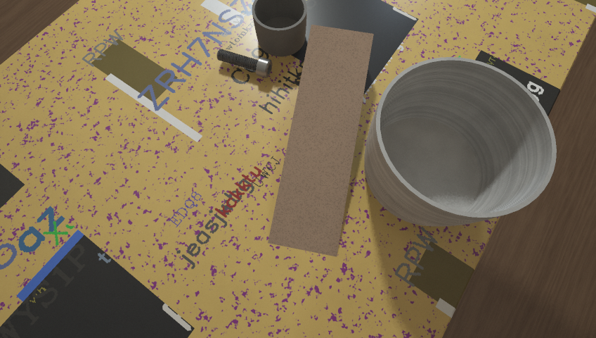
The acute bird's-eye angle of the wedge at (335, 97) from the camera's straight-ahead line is 11 deg.
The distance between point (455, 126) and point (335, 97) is 11.8 centimeters.
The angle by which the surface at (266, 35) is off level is 89 deg.
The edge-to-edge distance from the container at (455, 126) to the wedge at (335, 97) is 0.9 centimeters.
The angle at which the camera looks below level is 70 deg.
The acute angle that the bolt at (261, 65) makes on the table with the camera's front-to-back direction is 70 deg.
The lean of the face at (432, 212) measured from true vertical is 1 deg.
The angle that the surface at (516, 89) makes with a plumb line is 2 deg.
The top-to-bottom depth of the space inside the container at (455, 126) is 7.5 centimeters.
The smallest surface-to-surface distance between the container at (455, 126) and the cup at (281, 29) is 11.7 centimeters.
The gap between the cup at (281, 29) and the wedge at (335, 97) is 1.0 centimeters.
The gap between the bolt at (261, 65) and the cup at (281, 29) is 1.4 centimeters.
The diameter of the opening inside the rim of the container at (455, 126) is 11.6 centimeters.
